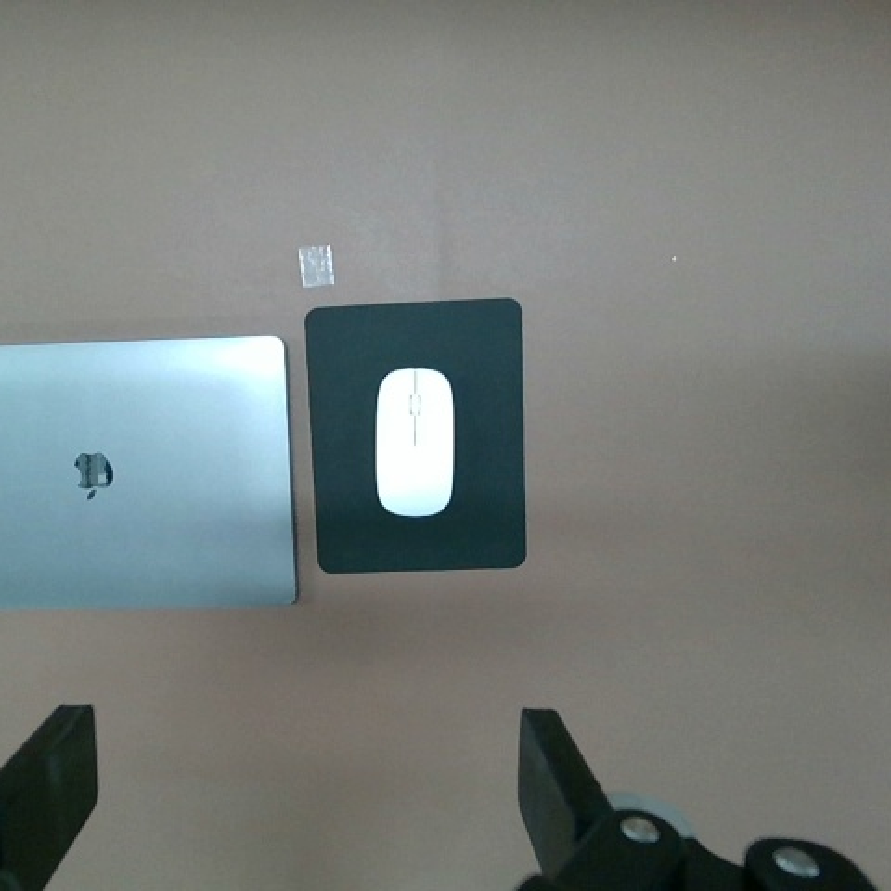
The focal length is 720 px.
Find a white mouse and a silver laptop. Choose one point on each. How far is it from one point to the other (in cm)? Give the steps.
White mouse: pixel (416, 426), depth ~ 55.2 cm
Silver laptop: pixel (91, 474), depth ~ 56.2 cm
Gap across the image ~ 25.6 cm
Depth gap = 56.2 - 55.2 = 1.0 cm
Distance = sqrt(gap across the image**2 + depth gap**2) = sqrt(25.6**2 + 1.0**2) = 25.6 cm
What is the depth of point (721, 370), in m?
0.537
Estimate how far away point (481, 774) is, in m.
0.587
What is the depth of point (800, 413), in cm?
53.8
